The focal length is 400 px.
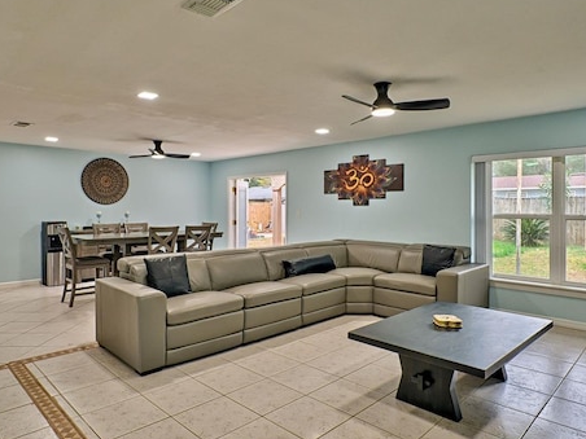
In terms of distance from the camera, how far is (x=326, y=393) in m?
2.92

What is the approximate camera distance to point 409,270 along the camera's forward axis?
212 inches

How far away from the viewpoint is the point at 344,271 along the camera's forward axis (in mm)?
5459

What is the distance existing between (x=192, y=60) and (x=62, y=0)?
3.24ft

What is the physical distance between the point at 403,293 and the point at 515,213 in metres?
1.74

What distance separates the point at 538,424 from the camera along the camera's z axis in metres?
2.62

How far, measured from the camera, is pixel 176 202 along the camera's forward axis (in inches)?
336

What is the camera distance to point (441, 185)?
5.65 m

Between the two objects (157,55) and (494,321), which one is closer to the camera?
(157,55)

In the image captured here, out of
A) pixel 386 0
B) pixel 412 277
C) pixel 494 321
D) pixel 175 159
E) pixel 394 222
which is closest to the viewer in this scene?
pixel 386 0

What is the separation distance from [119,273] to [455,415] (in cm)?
313

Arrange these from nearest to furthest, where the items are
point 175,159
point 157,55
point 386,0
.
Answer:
point 386,0, point 157,55, point 175,159

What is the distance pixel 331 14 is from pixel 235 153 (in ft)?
18.5

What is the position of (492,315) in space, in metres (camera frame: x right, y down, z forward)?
(1.61, 0.79, 3.45)

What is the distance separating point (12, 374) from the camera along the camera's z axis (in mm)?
2978

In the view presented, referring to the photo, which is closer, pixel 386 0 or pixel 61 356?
pixel 386 0

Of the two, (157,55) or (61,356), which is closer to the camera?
(157,55)

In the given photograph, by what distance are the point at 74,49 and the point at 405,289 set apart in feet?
13.4

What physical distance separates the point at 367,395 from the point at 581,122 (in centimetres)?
384

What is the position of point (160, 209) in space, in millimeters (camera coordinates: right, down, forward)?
(-2844, -222, 8212)

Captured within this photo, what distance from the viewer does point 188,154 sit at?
25.1 ft

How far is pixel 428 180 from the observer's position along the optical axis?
5759 millimetres

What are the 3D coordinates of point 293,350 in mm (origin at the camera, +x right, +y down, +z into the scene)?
(-9, 1231, 3776)
